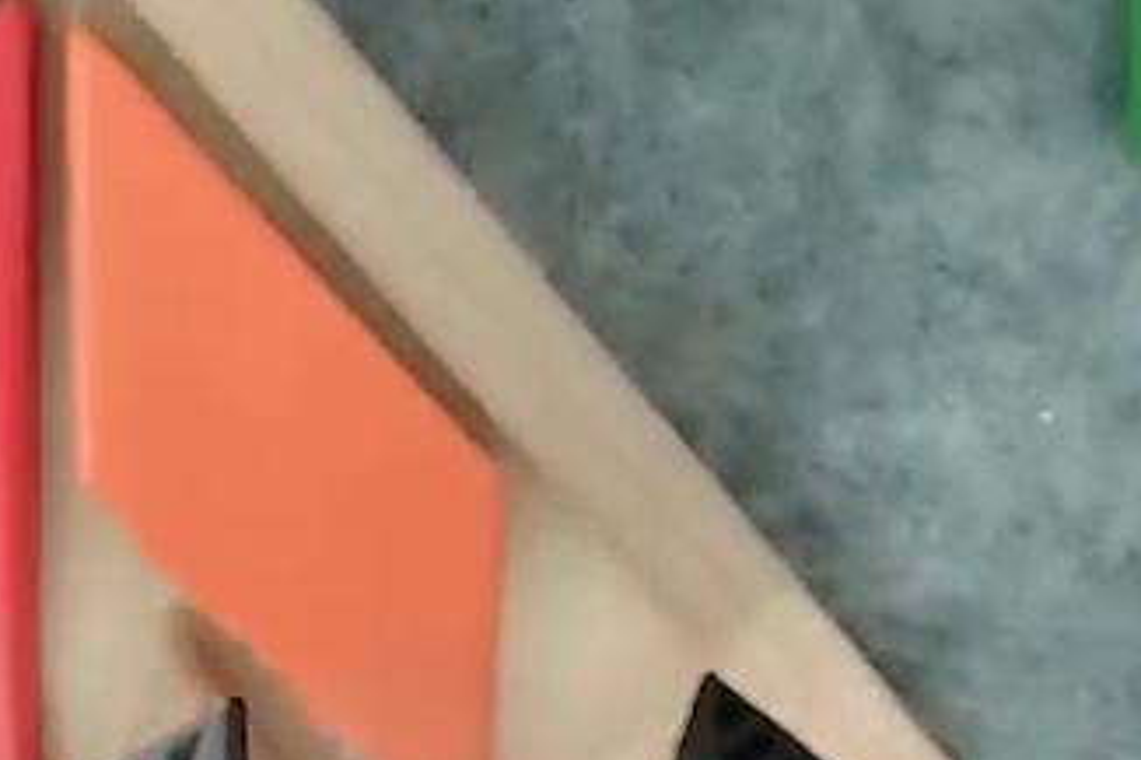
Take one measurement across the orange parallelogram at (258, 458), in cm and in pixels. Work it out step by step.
True size ≈ 2.4 cm
Opposite edges: (152, 559), (384, 341)
Size in pixels = √((384 − 152)² + (559 − 341)²) = 318 px
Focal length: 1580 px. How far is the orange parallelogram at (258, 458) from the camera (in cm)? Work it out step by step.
Depth = focal length × true size ÷ size in pixels = 1580 × 2.4 ÷ 318 = 11.9 cm
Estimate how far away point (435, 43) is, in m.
0.12
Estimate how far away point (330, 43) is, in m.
0.11
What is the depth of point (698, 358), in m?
0.13
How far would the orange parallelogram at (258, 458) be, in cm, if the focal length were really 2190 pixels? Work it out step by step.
Depth = focal length × true size ÷ size in pixels = 2190 × 2.4 ÷ 318 = 16.5 cm
